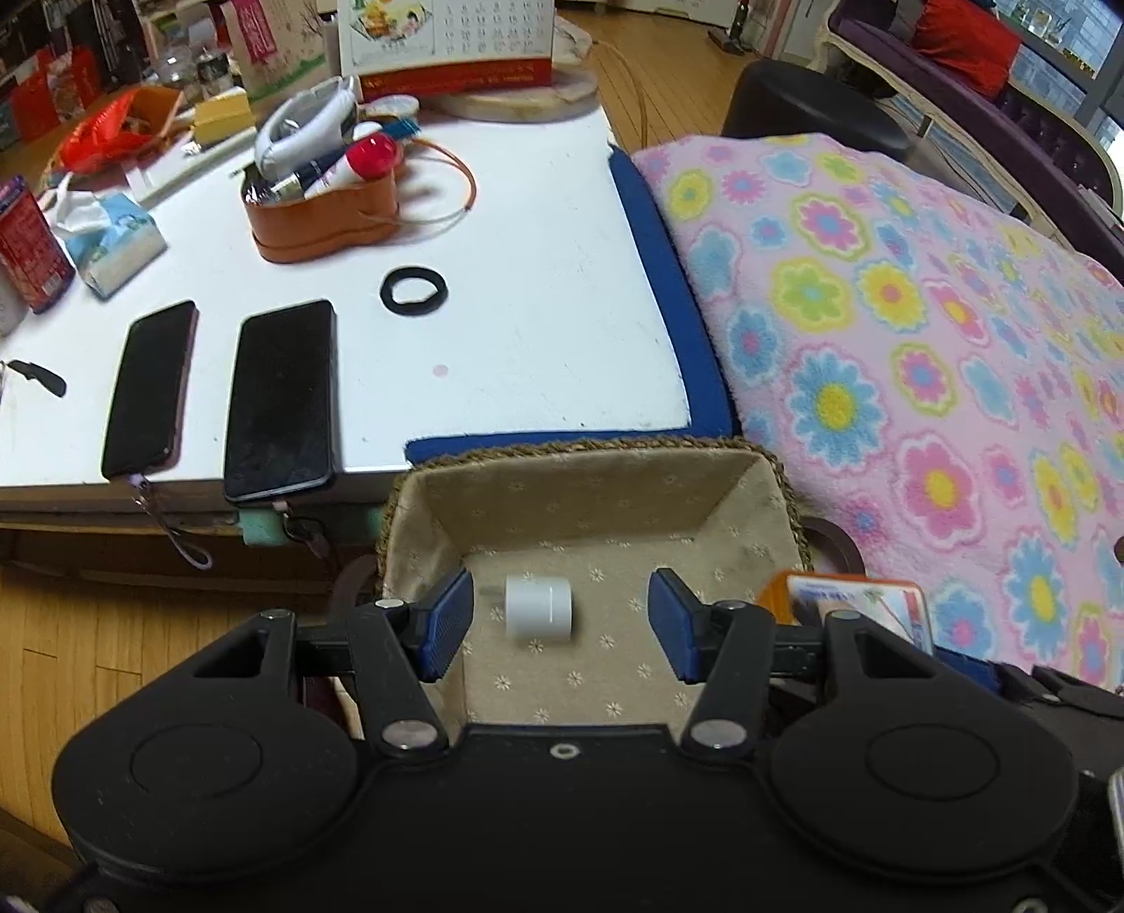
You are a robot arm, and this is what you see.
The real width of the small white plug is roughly 4.3 cm.
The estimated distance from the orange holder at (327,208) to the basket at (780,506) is 40.0 cm.
